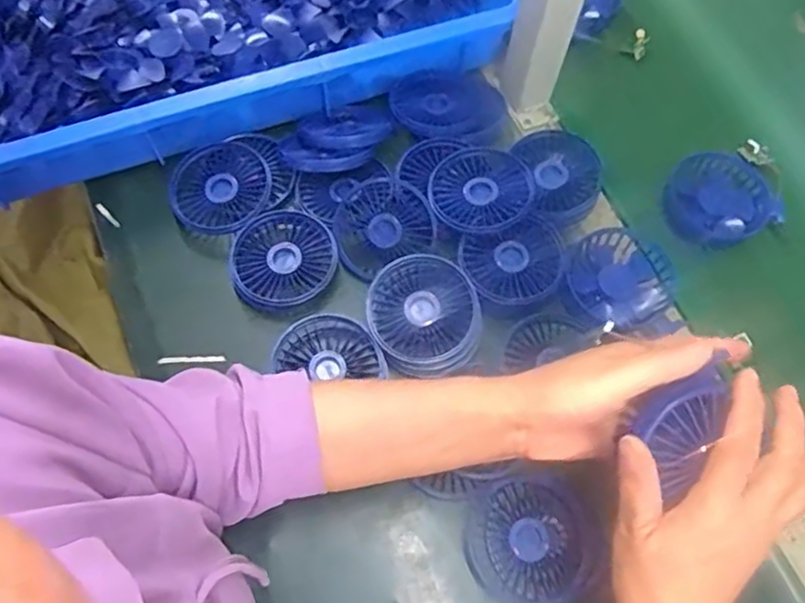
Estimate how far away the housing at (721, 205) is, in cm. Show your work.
Opposite edges: (661, 201), (781, 201)
Physical size ≈ 11.1 cm
Size in pixels = 781 − 661 = 120 px
Focal length ≈ 650 px
Depth = focal length × physical size / size in pixels = 650 × 11.1 / 120 = 60.1 cm
